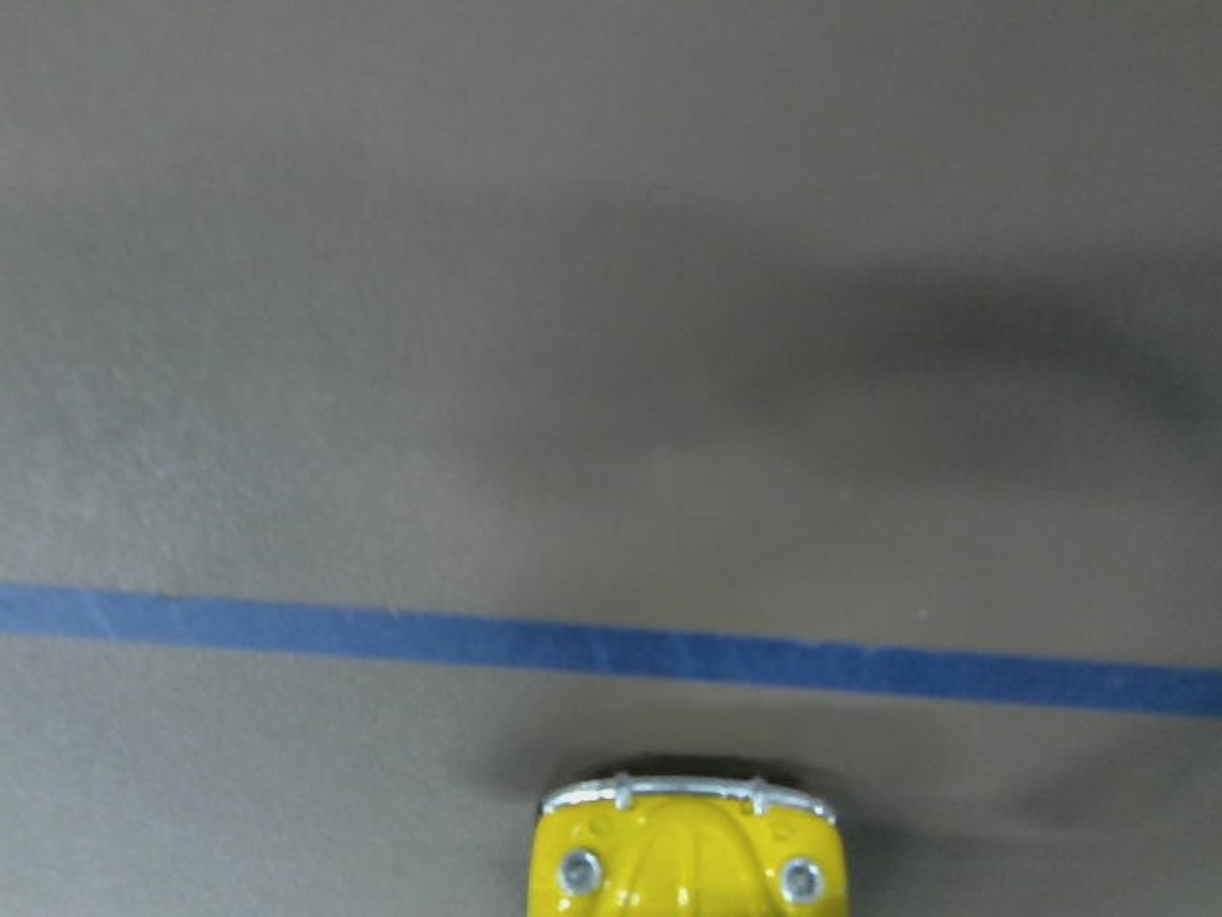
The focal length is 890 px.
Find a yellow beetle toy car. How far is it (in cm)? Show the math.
Pixel: (682, 856)
Endpoints: (531, 845), (842, 845)
Size in the image = 842 - 531 = 311 px
Real size ~ 4.6 cm
Depth = focal length * real size / size in the image = 890 * 4.6 / 311 = 13.2 cm
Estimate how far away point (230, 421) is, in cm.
10.3
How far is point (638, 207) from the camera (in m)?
0.087
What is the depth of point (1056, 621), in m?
0.118
